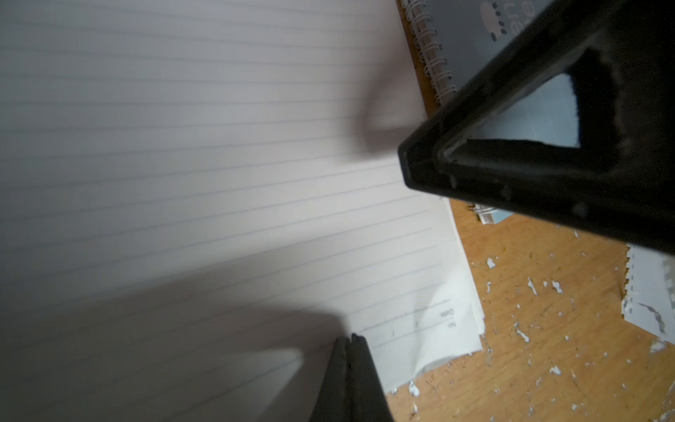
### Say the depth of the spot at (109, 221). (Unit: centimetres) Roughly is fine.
Approx. 8 cm

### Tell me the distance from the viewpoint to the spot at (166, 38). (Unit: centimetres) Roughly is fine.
Approx. 9 cm

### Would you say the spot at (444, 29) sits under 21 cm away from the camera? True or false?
True

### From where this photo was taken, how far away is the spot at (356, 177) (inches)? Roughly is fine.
Approx. 4 in

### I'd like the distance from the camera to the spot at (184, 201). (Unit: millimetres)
Approx. 86 mm

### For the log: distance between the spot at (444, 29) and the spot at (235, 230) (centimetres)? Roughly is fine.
Approx. 15 cm

